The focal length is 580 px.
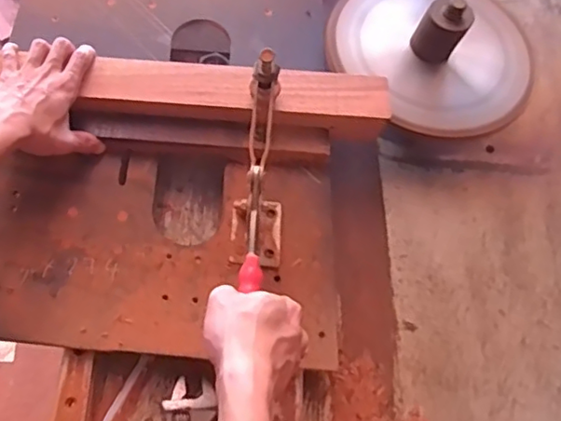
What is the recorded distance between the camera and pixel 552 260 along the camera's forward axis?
29.21 inches

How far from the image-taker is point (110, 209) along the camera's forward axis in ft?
2.030

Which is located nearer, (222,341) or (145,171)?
(222,341)

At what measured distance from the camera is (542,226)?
75.4cm

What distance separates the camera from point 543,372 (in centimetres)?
69.9

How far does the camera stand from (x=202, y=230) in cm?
68.0

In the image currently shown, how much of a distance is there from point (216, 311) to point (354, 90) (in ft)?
0.991

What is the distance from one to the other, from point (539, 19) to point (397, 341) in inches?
19.93

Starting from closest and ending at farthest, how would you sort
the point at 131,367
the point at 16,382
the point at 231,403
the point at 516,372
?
the point at 231,403
the point at 131,367
the point at 516,372
the point at 16,382

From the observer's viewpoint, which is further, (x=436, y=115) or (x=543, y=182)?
(x=543, y=182)

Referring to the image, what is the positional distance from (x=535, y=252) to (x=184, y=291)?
0.407 metres

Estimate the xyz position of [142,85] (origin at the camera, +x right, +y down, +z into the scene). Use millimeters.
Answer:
(-154, -139, 617)

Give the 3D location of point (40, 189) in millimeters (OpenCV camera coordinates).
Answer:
(-266, -22, 610)

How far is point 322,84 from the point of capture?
2.130 feet

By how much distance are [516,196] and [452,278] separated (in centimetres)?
13.4

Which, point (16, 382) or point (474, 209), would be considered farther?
point (16, 382)

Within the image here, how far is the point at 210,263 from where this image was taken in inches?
24.15

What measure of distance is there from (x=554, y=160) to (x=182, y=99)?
47.0 centimetres

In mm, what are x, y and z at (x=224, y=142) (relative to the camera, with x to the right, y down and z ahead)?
(-64, -76, 639)

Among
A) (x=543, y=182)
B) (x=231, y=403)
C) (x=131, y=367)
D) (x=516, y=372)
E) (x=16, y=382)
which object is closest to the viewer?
(x=231, y=403)

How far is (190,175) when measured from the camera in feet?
2.317

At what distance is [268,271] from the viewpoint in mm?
621

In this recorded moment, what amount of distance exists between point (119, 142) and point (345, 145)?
0.280 m
